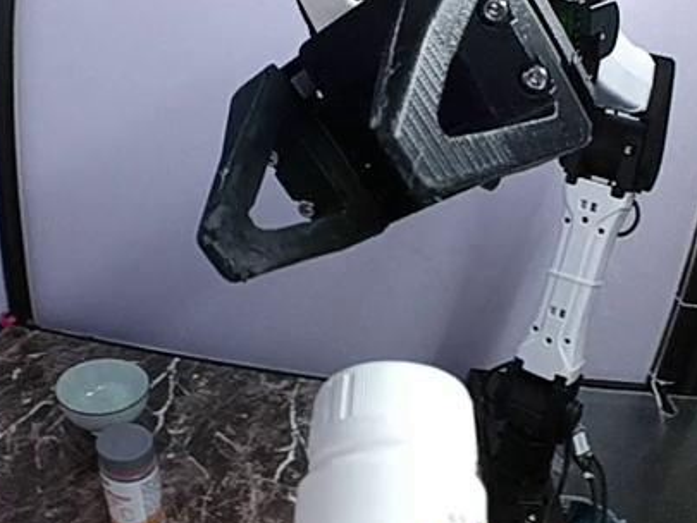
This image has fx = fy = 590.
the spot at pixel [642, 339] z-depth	78.9 centimeters.
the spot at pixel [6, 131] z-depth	77.0 centimeters.
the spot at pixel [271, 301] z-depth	83.1 centimeters.
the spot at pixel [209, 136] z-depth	75.6 centimeters.
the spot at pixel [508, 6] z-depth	14.2 centimeters.
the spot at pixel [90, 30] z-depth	72.2 centimeters.
